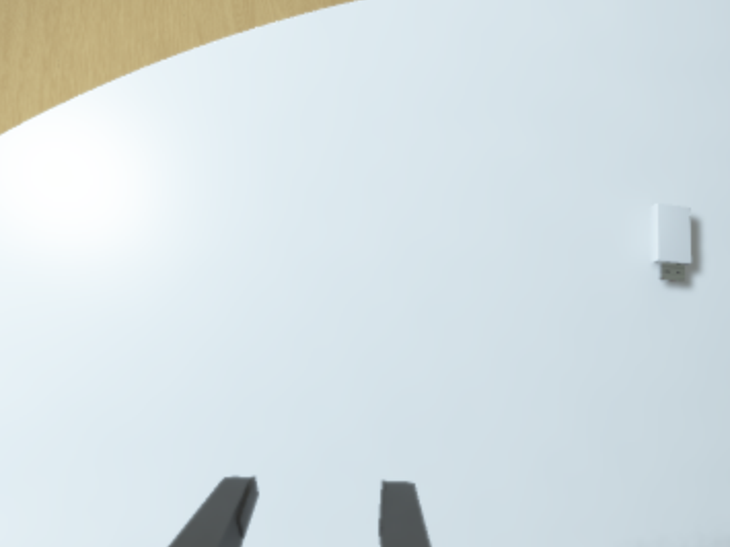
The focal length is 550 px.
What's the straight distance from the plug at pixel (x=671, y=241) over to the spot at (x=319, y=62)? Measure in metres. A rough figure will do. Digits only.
0.21

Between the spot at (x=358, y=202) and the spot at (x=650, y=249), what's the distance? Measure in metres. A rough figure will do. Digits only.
0.15

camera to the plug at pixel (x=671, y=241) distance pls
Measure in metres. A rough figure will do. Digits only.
0.25

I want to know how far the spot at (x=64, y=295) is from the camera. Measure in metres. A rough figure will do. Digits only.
0.29

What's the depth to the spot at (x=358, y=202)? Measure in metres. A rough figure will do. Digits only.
0.28

